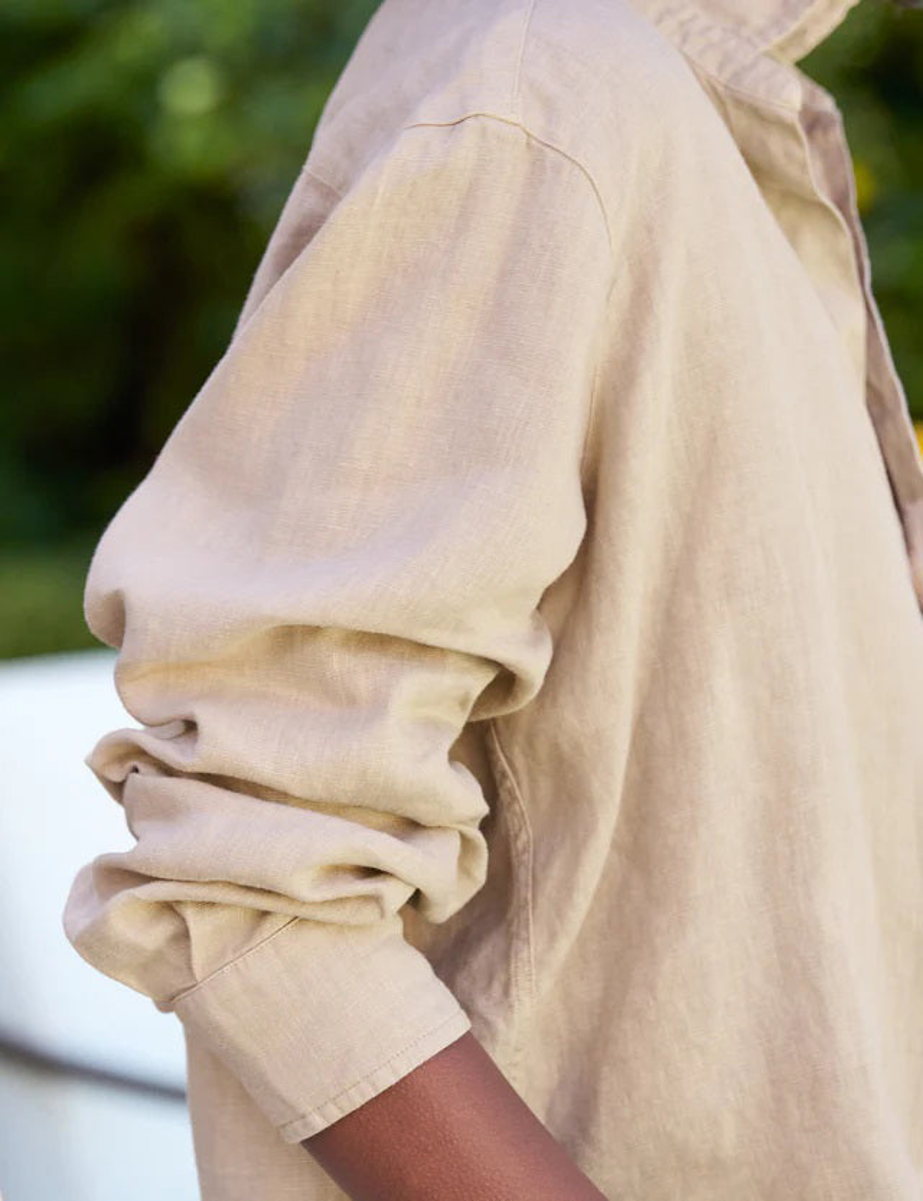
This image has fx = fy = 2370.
<question>Could you tell me the width of the sleeve cuff? Measure in millimeters. Tell me briefly.</question>
<answer>My estimate is 99 mm.</answer>
<question>Depth of the pushed-up sleeve at (343, 613) from the viewer? Measure in millimeters. Tell me briefly.</question>
<answer>Maybe 857 mm.</answer>
<question>More than 200 mm wide: is that true of the pushed-up sleeve at (343, 613)?</question>
<answer>Nope.</answer>
<question>The pushed-up sleeve at (343, 613) to the sleeve cuff at (322, 1018), how far? Measure in millimeters. Tell me briefly.</question>
<answer>I get 151 mm.</answer>
